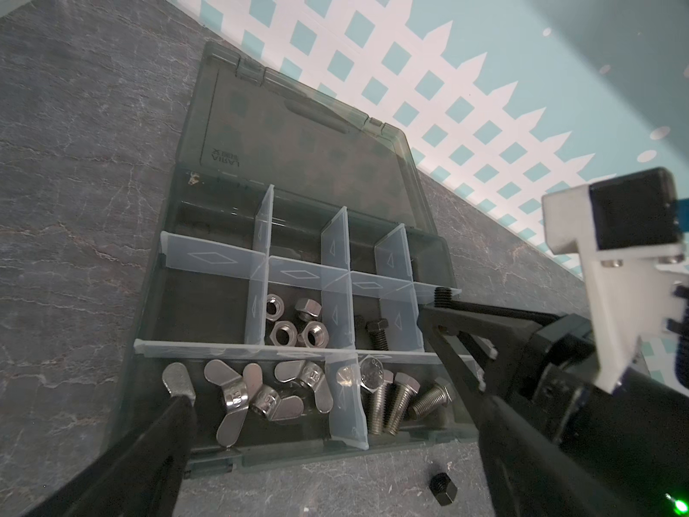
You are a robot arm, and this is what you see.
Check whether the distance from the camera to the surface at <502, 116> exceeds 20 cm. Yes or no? Yes
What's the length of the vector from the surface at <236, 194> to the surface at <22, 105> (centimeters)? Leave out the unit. 17.7
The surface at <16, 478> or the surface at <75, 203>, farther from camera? surface at <75, 203>
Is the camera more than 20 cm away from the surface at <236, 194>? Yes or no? Yes
